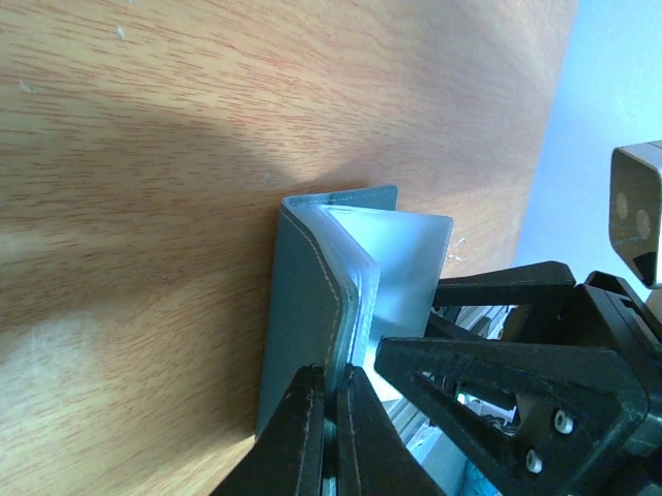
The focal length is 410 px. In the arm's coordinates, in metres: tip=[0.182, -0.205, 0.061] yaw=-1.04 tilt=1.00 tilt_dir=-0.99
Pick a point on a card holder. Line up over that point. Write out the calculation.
Card holder: at (357, 262)
Spot straight below the gripper: (181, 317)
Gap right in the picture: about 0.022 m
Gap up in the picture: about 0.022 m
Picture right, in the arm's axes = (cos(yaw), sin(yaw)) = (cos(-1.04), sin(-1.04)) = (0.506, -0.862)
Picture up, in the arm's axes = (-sin(yaw), cos(yaw)) = (0.862, 0.506)
Move = gap right * picture right + gap up * picture up = 0.022 * (0.506, -0.862) + 0.022 * (0.862, 0.506) = (0.030, -0.008) m
New position = tip + move = (0.182, -0.205) + (0.030, -0.008) = (0.212, -0.213) m
Length of the move = sqrt(0.030^2 + (-0.008)^2) = 0.031 m
Lined up already (within 0.02 m)? 0.031 >= 0.02, so no
